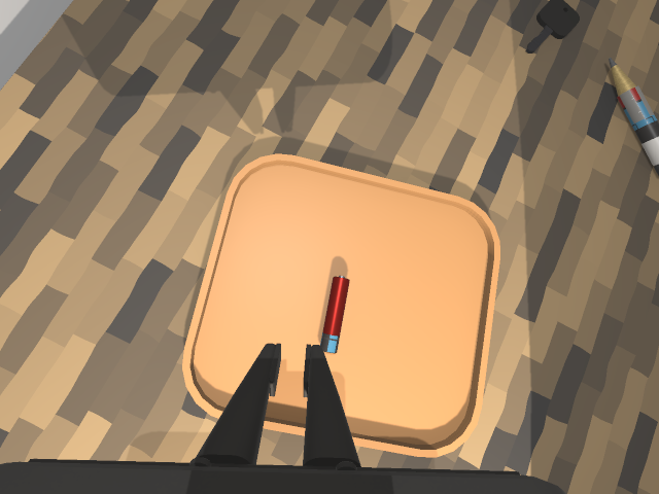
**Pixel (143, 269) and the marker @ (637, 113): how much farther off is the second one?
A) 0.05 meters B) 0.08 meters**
A)

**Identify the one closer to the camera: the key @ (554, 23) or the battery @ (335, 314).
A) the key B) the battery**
B)

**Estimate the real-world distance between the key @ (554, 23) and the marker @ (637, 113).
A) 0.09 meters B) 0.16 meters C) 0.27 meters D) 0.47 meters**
A)

